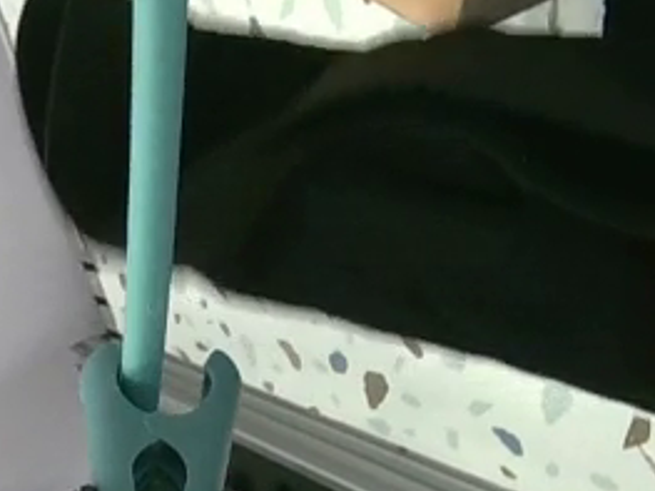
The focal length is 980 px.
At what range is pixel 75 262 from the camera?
76.2 centimetres

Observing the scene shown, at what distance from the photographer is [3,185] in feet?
2.354

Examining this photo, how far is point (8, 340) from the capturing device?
733mm

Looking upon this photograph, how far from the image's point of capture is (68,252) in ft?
2.483

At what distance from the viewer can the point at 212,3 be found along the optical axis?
44.4 cm

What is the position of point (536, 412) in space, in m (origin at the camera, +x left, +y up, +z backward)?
(-0.079, -0.065, -0.389)

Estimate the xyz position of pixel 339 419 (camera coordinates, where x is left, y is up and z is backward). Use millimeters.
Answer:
(-6, -90, -506)

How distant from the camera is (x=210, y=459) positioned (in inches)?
5.17

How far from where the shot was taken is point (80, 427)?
78.0cm

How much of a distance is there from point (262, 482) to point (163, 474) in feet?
1.484

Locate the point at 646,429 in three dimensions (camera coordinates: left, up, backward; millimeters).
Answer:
(-108, -64, -349)

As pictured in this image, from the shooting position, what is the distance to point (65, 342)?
764 mm

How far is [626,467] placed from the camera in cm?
36.4
